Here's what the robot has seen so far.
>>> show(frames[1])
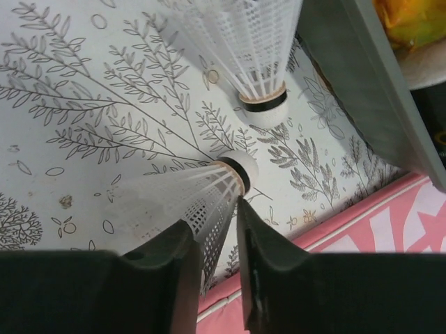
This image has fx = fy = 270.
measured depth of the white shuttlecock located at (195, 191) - 5 inches.
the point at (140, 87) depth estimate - 5 inches.
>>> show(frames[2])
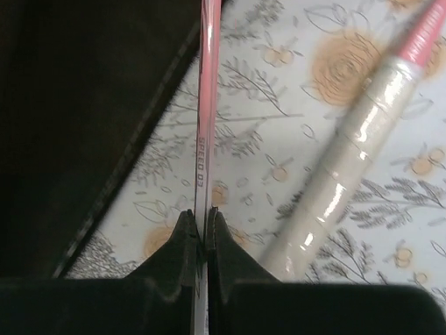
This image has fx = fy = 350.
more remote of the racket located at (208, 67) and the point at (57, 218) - The point at (57, 218).
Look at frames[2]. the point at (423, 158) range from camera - 9 inches.
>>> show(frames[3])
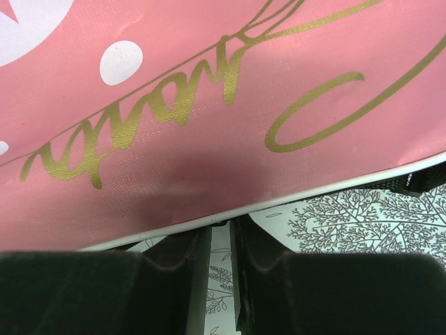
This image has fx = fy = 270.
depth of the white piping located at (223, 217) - 4 inches.
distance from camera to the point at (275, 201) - 4 inches.
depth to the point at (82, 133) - 5 inches.
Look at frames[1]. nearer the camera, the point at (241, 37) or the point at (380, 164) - The point at (241, 37).
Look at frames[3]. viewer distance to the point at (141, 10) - 5 inches.
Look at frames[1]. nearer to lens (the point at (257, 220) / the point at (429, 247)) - The point at (257, 220).
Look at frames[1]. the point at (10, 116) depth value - 5 inches.
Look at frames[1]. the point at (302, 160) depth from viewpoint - 8 inches.
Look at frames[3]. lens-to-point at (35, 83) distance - 6 inches.
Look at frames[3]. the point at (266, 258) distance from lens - 3 inches.
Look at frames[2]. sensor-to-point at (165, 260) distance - 4 inches.
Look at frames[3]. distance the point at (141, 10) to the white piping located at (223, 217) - 4 inches.
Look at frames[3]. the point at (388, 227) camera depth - 6 inches.
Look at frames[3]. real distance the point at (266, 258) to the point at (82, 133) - 4 inches.
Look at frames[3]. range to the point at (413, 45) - 4 inches.
